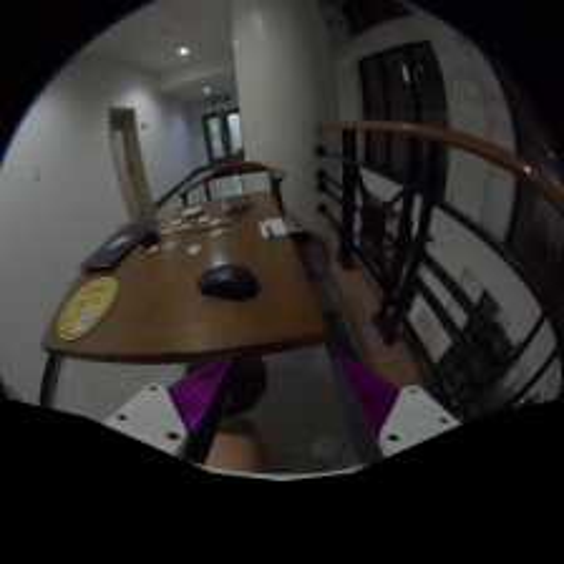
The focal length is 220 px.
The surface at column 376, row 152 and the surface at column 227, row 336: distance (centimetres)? 594.0 centimetres
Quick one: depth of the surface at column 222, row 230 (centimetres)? 57.6 centimetres
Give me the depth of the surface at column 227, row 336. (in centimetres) 29.6 centimetres
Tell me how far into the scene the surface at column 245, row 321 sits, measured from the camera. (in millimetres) 316 millimetres
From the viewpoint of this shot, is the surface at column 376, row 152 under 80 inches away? No
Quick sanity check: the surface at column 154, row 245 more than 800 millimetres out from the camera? No
